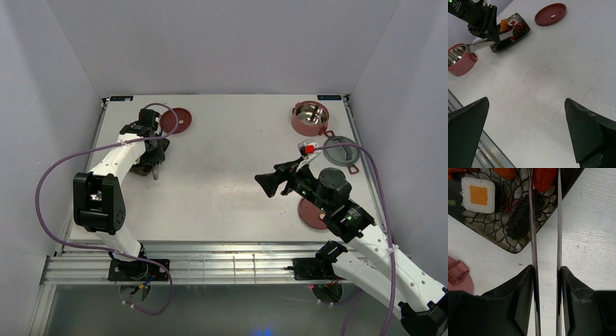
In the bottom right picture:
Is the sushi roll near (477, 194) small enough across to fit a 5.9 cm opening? yes
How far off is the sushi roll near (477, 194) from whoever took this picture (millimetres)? 170
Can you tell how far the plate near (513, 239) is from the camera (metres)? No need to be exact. 0.21
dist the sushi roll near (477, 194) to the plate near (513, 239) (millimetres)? 73
